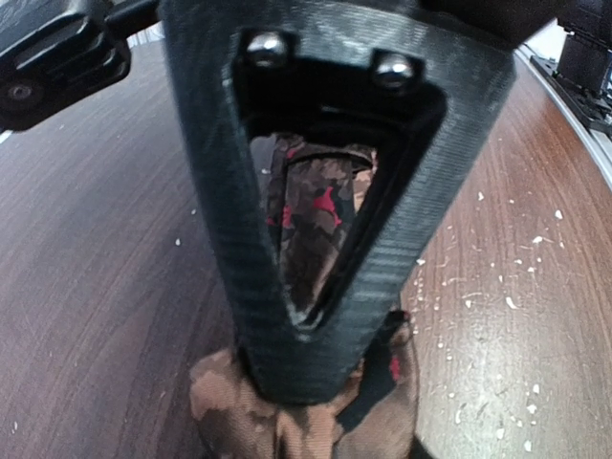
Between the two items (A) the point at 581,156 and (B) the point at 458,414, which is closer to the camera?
(B) the point at 458,414

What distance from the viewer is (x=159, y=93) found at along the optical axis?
29.5 cm

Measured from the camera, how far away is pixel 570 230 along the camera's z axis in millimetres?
145

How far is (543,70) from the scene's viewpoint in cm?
29.4

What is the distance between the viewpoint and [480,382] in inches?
4.03

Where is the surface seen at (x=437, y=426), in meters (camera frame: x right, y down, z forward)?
(0.043, 0.066, 0.094)

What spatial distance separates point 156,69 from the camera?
363 mm

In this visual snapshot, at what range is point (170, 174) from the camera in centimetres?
19.4

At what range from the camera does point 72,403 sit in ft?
0.328

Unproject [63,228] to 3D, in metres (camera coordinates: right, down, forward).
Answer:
(-0.167, -0.007, 0.170)

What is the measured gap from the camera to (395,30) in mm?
44

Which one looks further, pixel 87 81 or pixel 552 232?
pixel 552 232

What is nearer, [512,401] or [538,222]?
[512,401]

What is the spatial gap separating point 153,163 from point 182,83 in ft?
0.618

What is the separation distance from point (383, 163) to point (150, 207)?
15.7cm

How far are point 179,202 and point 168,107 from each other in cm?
14.8

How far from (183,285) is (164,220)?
0.048m

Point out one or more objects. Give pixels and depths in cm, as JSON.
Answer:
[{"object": "bunched brown fabric", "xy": [287, 425], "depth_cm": 5.7}]
